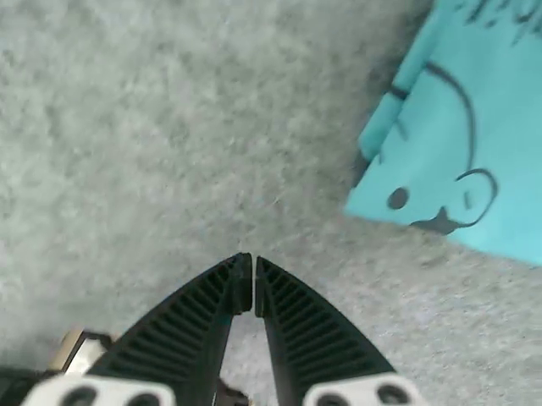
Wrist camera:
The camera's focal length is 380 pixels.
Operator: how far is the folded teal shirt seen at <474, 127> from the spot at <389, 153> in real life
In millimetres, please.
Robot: 34 mm
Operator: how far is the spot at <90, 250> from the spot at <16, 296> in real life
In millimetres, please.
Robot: 72 mm
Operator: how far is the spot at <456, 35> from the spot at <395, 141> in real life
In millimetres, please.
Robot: 42 mm
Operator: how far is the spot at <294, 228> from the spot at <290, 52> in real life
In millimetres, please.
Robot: 88 mm
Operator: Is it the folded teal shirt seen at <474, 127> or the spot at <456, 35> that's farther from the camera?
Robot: the folded teal shirt seen at <474, 127>
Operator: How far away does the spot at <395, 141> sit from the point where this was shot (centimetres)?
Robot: 15.2 cm
